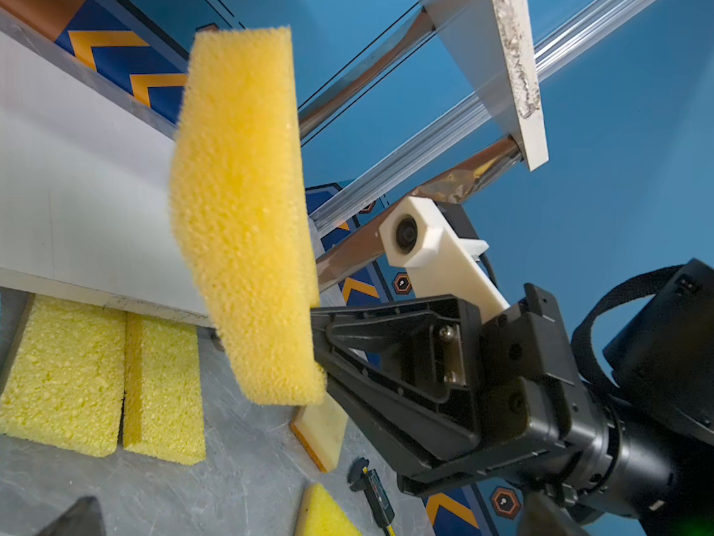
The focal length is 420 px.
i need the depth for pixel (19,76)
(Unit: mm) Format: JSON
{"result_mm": 288}
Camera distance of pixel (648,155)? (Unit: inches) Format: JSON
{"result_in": 29.4}
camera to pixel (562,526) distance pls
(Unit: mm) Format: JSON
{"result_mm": 86}
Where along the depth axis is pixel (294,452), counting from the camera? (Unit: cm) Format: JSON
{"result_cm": 46.4}
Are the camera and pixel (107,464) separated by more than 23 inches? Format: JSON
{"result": false}
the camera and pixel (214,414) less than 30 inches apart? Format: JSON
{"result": true}
